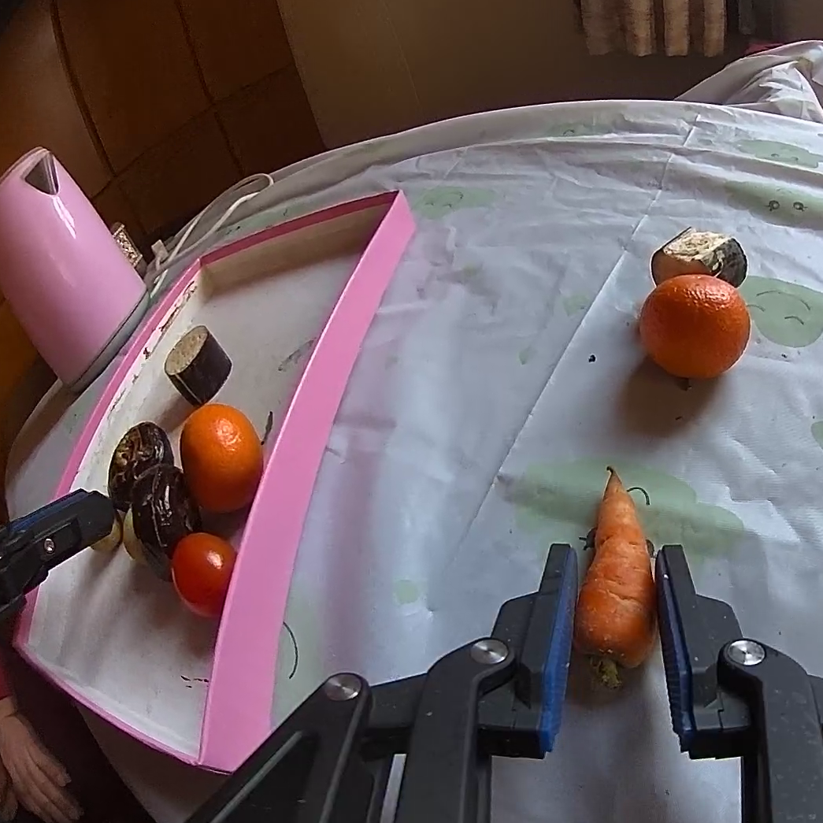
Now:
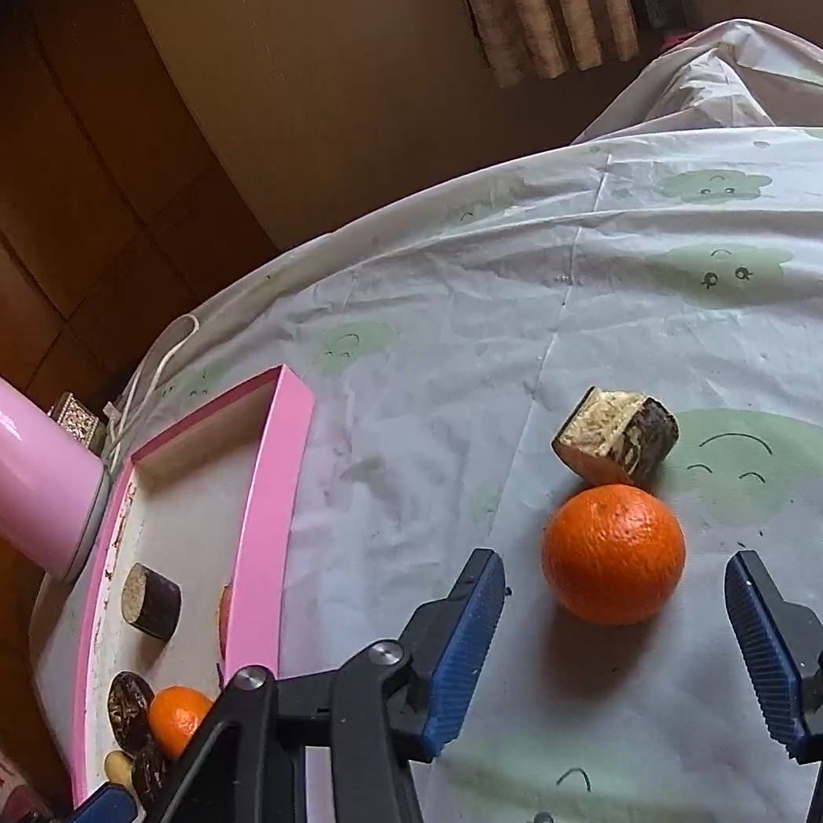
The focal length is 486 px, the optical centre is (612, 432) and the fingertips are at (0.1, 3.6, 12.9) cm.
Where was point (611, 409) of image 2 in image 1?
[704, 239]
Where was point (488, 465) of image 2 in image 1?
[583, 282]
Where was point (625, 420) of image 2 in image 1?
[714, 245]
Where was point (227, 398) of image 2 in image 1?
[333, 212]
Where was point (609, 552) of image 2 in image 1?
[703, 305]
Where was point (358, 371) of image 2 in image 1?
[460, 216]
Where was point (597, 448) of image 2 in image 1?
[692, 257]
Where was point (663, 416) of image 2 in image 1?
[740, 253]
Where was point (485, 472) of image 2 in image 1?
[579, 287]
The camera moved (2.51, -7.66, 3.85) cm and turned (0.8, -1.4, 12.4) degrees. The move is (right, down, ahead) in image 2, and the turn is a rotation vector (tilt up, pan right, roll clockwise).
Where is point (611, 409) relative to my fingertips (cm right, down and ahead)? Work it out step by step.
In image 1: (704, 239)
Lens distortion: too large to triangulate
Depth ≈ 14.7 cm
Right of the camera = (x - centre x) · depth / focal length = (611 - 612) · 14.7 / 486 = 0.0 cm
Down from the camera = (y - centre y) · depth / focal length = (409 - 432) · 14.7 / 486 = -0.7 cm
Offset = (right, down, depth) - fingertips = (0.0, -0.7, 14.7) - (0.1, 3.6, 12.9) = (-0.1, -4.3, 1.8) cm
Would the fingertips close on that exact spot? no
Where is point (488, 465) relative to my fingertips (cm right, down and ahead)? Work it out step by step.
In image 1: (583, 282)
Lens distortion: small
With the camera's turn undone = (583, 282) rotated by (-0.8, 1.4, -12.4) degrees = (564, 298)
Parallax in y = 298 - 465 = -167 px
Pixels from centre = 298 - 432 = -134 px
Depth = (focal length · move down - pixels from centre · move ahead) / parallax = (486 · (-7.66) - (-134) · 3.85) / (-167) = (-3722.76 - (-515.9)) / (-167) = -3206.86 / (-167) = 19.2 cm
Right of the camera = (x - centre x) · depth / focal length = (488 - 612) · 19.2 / 486 = -4.9 cm
Down from the camera = (y - centre y) · depth / focal length = (465 - 432) · 19.2 / 486 = 1.3 cm
Offset = (right, down, depth) - fingertips = (-4.9, 1.3, 19.2) - (0.1, 3.6, 12.9) = (-5.0, -2.3, 6.3) cm
Would the fingertips close on that exact spot? no
